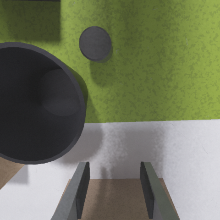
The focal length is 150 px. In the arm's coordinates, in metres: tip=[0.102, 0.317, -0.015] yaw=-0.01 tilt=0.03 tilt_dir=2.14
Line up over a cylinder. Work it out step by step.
Cylinder: at (96, 44)
Where the gripper would land: (116, 127)
Error right in the image ≈ -0.017 m
Error up in the image ≈ 0.089 m
Image right, in the arm's axes = (cos(yaw), sin(yaw)) = (cos(-0.01), sin(-0.01)) = (1.000, -0.010)
Image up, in the arm's axes = (-sin(yaw), cos(yaw)) = (0.010, 1.000)
Move = error right * image right + error up * image up = -0.017 * (1.000, -0.010) + 0.089 * (0.010, 1.000) = (-0.016, 0.089) m
Goal = tip + move = (0.102, 0.317) + (-0.016, 0.089) = (0.086, 0.406) m
Distance to move = sqrt((-0.016)^2 + 0.089^2) = 0.090 m
Lined up already (within 0.02 m)? 0.090 >= 0.02, so no
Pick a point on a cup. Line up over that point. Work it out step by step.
Cup: at (25, 103)
Where the gripper would land: (116, 127)
Error right in the image ≈ -0.092 m
Error up in the image ≈ 0.036 m
Image right, in the arm's axes = (cos(yaw), sin(yaw)) = (cos(-0.01), sin(-0.01)) = (1.000, -0.010)
Image up, in the arm's axes = (-sin(yaw), cos(yaw)) = (0.010, 1.000)
Move = error right * image right + error up * image up = -0.092 * (1.000, -0.010) + 0.036 * (0.010, 1.000) = (-0.092, 0.037) m
Goal = tip + move = (0.102, 0.317) + (-0.092, 0.037) = (0.010, 0.354) m
Distance to move = sqrt((-0.092)^2 + 0.037^2) = 0.099 m
Lined up already (within 0.02 m)? 0.099 >= 0.02, so no
